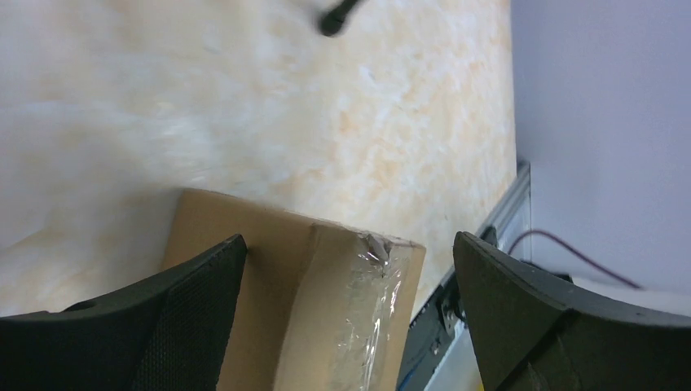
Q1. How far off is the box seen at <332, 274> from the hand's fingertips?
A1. About 16 millimetres.

